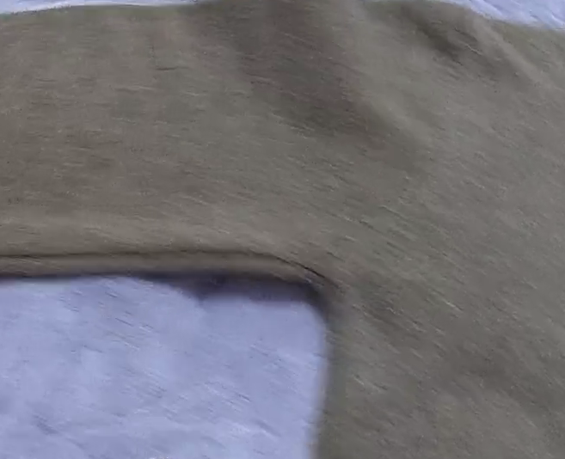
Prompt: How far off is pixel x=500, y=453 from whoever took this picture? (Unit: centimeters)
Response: That's 19.4 centimeters.

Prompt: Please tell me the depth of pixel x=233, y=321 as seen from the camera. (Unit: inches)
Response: Depth: 8.0 inches.

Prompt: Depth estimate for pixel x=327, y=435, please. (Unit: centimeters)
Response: 19.1 centimeters or so.

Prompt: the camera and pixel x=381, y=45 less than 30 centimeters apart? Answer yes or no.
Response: Yes.

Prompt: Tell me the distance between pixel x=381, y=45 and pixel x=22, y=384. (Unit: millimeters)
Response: Close to 226 millimeters.

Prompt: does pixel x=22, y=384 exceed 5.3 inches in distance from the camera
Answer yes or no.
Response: Yes.

